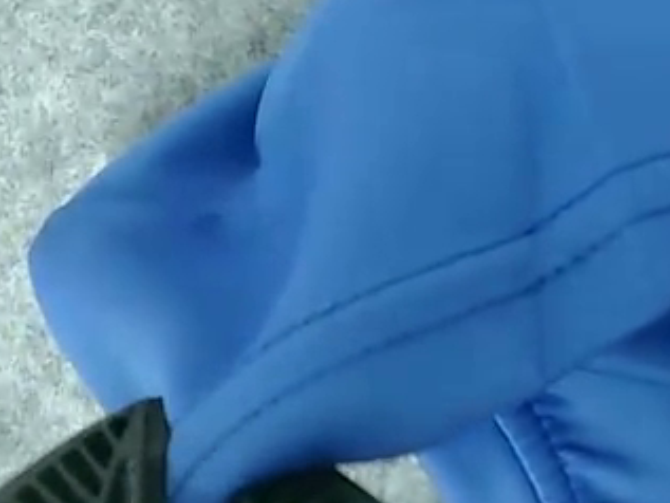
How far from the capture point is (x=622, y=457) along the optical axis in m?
0.179

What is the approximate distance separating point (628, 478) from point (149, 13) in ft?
0.456

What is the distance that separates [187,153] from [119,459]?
80mm

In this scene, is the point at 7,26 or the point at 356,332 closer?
the point at 356,332

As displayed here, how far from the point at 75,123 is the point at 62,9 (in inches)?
1.05

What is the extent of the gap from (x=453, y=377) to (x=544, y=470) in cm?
7.4

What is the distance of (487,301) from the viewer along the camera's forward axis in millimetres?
114

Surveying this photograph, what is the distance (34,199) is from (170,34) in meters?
0.051

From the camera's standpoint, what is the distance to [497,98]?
0.119 meters

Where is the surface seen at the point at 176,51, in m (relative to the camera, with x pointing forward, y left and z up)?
(0.214, 0.036, 0.045)

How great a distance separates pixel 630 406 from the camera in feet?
0.584

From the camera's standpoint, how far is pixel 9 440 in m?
0.224

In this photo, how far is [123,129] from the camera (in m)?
0.217

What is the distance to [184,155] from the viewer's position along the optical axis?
17.9 centimetres

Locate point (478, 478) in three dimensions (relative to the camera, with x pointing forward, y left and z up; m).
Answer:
(0.182, -0.027, -0.042)

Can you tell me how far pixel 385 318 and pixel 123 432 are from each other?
0.037 m

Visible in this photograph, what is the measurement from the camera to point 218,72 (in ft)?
0.695

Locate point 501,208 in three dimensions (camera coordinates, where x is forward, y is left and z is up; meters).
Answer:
(0.115, -0.019, 0.005)

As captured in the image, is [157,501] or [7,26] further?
[7,26]

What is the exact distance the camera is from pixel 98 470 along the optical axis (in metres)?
0.109
